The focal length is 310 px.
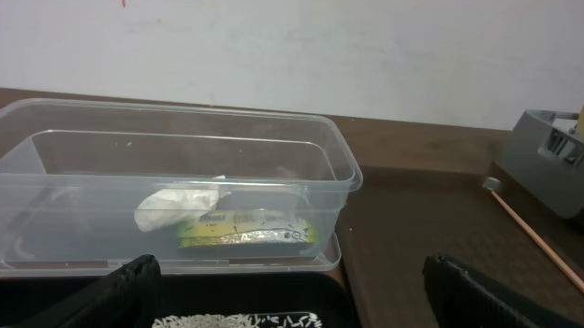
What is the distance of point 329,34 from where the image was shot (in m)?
0.544

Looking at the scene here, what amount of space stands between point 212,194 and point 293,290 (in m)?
0.112

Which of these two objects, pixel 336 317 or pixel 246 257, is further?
pixel 246 257

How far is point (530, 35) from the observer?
1.884ft

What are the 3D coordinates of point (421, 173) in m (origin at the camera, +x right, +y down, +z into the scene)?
(0.197, 0.014, 0.462)

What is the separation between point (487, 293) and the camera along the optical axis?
0.066 meters

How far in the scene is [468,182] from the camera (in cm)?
46.0

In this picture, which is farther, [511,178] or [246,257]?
[511,178]

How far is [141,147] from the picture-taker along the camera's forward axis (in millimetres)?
344

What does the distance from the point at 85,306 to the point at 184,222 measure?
0.658 feet

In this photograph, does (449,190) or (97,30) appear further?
(97,30)

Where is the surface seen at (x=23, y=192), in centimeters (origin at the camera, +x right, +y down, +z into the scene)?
(-19.0, 2.1, 21.3)

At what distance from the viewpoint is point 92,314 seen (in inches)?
2.66

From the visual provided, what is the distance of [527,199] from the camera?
17.79 inches

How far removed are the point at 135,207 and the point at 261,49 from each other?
0.398 metres

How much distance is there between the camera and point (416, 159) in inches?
20.23

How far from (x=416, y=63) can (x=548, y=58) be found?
0.274m

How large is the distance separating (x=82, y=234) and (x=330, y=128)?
24.9 centimetres

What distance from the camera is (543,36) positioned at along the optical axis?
0.579m

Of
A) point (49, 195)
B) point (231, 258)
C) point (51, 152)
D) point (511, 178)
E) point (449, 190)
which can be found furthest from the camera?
point (511, 178)

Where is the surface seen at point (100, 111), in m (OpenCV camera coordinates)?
(-0.200, -0.055, 0.315)

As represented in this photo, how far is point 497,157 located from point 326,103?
1.087 feet

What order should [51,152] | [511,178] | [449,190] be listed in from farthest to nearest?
[511,178]
[449,190]
[51,152]
